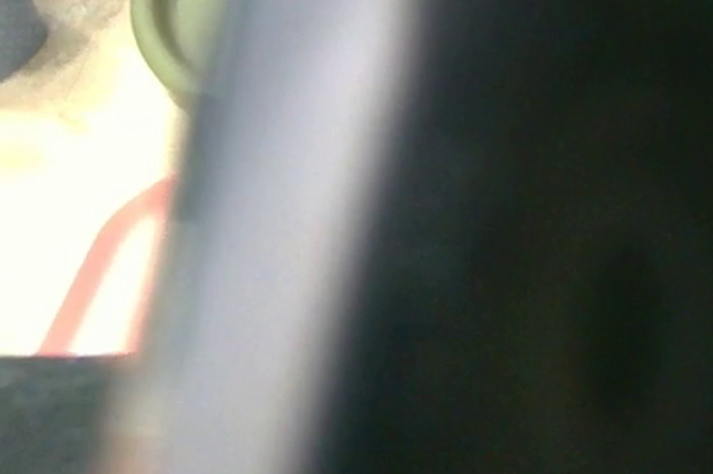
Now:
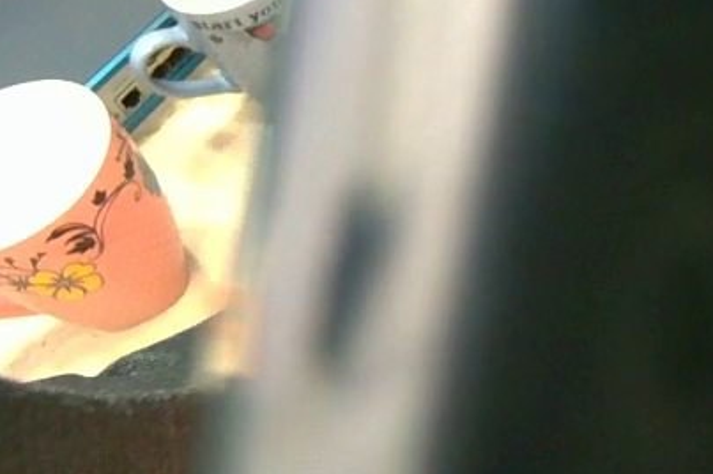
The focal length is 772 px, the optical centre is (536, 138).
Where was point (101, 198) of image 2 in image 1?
out of view
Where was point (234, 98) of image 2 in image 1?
out of view
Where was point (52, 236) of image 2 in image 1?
out of view
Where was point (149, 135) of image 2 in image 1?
out of view
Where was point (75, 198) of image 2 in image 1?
out of view
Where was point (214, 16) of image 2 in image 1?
out of view
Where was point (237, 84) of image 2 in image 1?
out of view
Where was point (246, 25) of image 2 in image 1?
out of view
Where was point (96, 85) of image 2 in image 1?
out of view
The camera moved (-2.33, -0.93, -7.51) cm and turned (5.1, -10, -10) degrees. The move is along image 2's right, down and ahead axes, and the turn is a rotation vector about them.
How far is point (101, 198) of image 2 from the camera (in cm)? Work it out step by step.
Match in image 1: out of view, so can't triangulate
Depth by eye ≈ 29.3 cm
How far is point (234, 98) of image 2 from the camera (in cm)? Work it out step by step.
Match in image 1: out of view, so can't triangulate
Depth by eye ≈ 44.5 cm
